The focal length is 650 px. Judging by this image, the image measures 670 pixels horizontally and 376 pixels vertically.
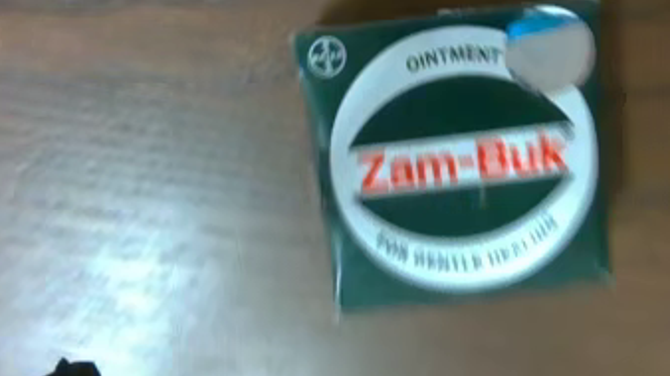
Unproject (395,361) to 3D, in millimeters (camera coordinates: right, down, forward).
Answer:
(17, 47, 175)

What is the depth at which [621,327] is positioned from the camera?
163mm

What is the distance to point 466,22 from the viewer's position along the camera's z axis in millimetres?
126

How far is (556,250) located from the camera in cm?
13.4

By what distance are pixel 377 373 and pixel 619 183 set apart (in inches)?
3.23

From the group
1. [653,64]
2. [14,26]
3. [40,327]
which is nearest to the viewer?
[653,64]

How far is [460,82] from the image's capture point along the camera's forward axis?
12.8 cm

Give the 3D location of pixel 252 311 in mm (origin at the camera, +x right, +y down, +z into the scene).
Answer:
(-21, 33, 177)

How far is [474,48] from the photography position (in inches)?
4.96

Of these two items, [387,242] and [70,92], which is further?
[70,92]

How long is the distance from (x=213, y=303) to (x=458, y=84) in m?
0.092

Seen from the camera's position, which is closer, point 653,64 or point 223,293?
point 653,64

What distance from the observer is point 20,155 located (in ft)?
0.574

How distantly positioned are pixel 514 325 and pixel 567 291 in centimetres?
1.7

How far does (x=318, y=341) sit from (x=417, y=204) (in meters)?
0.060

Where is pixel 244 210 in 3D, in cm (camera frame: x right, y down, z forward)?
(-2.2, 0.6, 17.0)

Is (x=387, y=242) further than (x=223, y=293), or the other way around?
(x=223, y=293)

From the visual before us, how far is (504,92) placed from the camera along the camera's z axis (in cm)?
12.7

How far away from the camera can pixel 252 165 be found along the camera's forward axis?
16.6 centimetres

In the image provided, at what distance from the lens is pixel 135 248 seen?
177 mm

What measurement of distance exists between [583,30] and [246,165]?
88 mm

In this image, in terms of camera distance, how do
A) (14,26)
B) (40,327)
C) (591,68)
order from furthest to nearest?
1. (40,327)
2. (14,26)
3. (591,68)
